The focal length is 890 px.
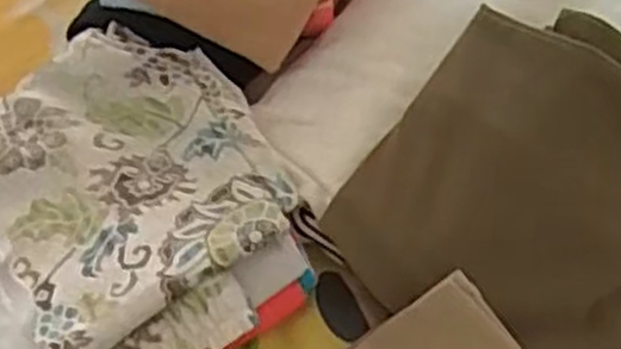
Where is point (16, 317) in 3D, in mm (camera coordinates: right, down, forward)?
(-109, 53, 343)

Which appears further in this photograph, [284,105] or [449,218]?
[284,105]

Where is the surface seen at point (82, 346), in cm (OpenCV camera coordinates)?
(-14.7, 11.1, 59.3)

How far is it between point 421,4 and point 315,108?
123mm

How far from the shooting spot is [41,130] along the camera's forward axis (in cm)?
72.1

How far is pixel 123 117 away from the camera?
73.2 cm

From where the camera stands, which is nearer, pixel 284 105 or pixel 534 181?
pixel 534 181

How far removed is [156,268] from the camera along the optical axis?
0.621m

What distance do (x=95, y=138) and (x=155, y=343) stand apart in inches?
7.26

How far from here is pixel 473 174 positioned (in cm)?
61.2

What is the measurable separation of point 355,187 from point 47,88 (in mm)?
282

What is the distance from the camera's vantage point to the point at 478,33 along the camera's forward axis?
638mm

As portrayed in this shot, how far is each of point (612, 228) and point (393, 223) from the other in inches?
5.97

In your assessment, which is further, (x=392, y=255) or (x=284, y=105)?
(x=284, y=105)

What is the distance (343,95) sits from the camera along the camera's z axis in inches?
27.86

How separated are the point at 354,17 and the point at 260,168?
0.162m

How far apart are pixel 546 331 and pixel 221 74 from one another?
1.090ft

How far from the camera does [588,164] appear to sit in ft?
1.940

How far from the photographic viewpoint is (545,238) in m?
0.590

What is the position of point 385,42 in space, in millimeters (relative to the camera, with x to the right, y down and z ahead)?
(61, -107, 715)

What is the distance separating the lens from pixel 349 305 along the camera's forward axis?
674 millimetres
